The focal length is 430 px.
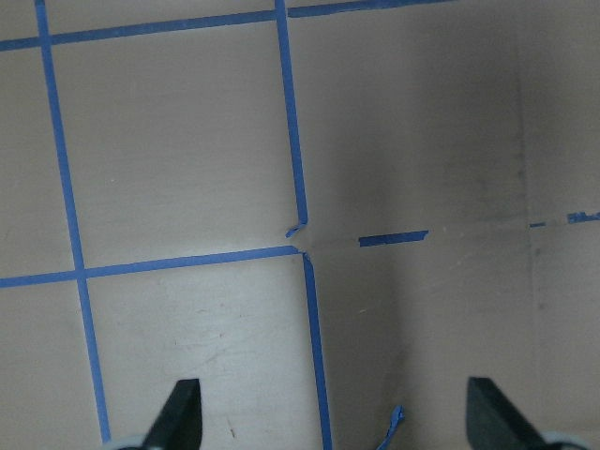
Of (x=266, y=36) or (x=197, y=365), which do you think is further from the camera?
(x=197, y=365)

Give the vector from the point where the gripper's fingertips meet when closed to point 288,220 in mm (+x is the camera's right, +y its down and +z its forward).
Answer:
(-29, -62, 305)

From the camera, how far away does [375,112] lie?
45.6cm

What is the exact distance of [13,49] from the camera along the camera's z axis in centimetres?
44.7

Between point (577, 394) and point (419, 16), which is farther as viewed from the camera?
point (577, 394)

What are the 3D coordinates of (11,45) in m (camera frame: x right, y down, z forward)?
(-0.303, -0.186, 0.447)

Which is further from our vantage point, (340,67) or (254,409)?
(254,409)

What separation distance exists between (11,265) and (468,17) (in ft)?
1.805

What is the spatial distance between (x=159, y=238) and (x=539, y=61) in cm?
44.1

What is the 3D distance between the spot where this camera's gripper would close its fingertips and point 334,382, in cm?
34.2

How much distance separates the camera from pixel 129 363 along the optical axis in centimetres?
47.7

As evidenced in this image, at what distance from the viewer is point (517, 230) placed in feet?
1.530

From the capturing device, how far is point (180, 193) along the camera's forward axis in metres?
0.461

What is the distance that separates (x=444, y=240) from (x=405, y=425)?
212 millimetres

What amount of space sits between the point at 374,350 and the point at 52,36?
0.476 metres

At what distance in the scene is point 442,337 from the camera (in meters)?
0.476

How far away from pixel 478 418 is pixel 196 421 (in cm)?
8.9

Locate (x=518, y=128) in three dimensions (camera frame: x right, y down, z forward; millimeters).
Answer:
(227, -101, 457)

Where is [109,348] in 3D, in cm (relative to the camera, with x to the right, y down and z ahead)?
(-21.4, 13.6, 47.6)

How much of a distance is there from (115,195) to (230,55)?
19.0cm

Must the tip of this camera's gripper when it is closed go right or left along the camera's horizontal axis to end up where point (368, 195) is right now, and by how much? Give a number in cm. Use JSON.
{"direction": "right", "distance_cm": 5.7}

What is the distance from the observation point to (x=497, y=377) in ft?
1.577

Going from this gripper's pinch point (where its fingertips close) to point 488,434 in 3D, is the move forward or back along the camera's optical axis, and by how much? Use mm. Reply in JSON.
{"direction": "back", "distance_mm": 33}

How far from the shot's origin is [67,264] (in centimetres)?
46.7

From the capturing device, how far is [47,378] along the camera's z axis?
478 millimetres
